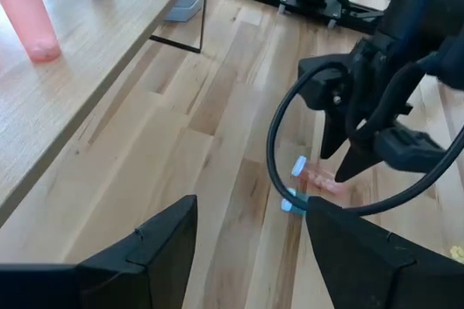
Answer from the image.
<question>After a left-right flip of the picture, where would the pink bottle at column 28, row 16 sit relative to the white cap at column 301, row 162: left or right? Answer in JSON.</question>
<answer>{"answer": "right"}</answer>
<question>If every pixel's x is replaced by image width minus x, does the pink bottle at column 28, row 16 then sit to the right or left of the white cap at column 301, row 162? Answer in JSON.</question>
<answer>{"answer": "right"}</answer>
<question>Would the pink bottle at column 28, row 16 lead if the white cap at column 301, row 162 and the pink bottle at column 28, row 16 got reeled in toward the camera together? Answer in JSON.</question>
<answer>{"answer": "yes"}</answer>
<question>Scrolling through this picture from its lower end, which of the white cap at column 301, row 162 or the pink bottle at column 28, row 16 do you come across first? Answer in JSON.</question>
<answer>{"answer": "the white cap"}</answer>
